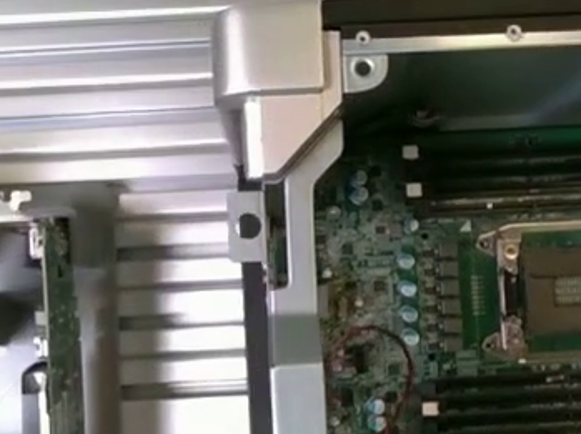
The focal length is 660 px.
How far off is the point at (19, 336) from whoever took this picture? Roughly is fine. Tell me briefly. Roughly 37 cm.
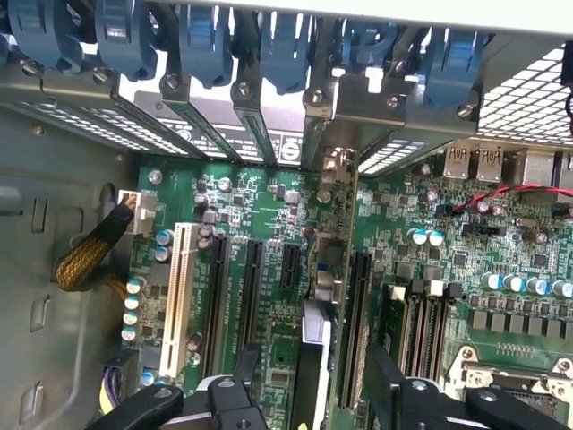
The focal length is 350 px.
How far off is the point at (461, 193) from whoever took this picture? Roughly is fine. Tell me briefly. Roughly 20 cm.
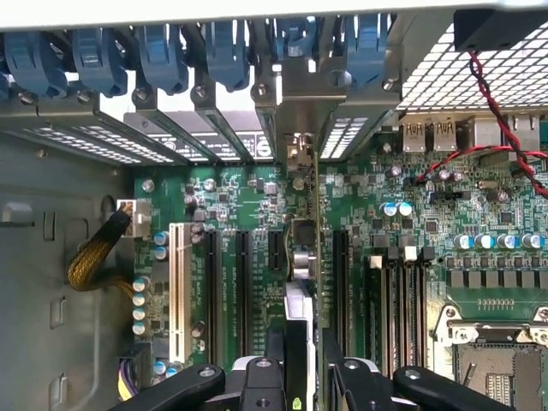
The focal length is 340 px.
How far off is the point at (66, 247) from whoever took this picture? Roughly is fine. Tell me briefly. Roughly 17 cm.
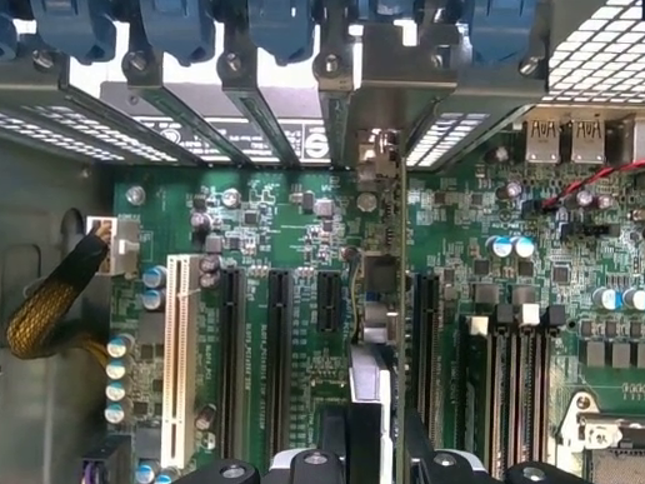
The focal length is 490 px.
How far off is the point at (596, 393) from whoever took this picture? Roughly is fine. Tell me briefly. Roughly 21 cm.
